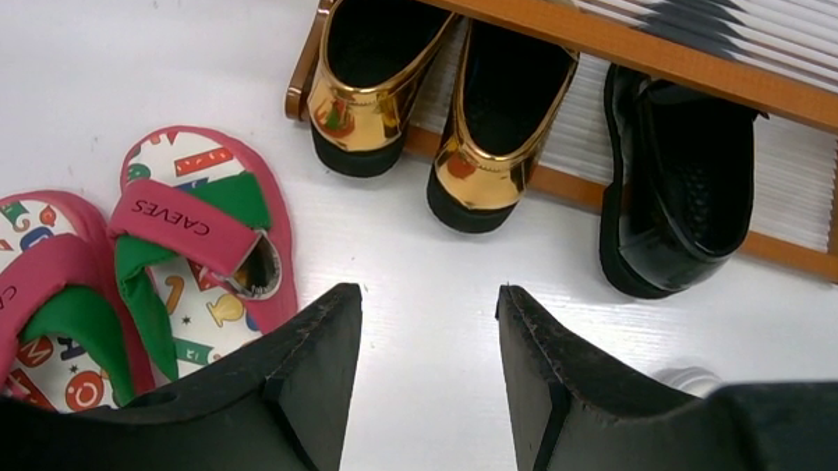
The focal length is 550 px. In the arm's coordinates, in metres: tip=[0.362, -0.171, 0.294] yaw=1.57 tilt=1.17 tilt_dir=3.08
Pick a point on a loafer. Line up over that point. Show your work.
Loafer: pixel (676, 209)
Where the gripper would land: (394, 355)
Error right in the picture ≈ 0.171 m
Error up in the picture ≈ 0.083 m
Picture right, in the arm's axes = (cos(yaw), sin(yaw)) = (cos(1.57), sin(1.57)) = (0.001, 1.000)
Picture up, in the arm's axes = (-sin(yaw), cos(yaw)) = (-1.000, 0.001)
Move = error right × picture right + error up × picture up = 0.171 × (0.001, 1.000) + 0.083 × (-1.000, 0.001) = (-0.083, 0.171) m
Goal = tip + move = (0.362, -0.171) + (-0.083, 0.171) = (0.279, 0.000) m
Distance to move = √((-0.083)² + 0.171²) = 0.190 m
Lined up before the move (within 0.02 m)? 0.190 ≥ 0.02, so no
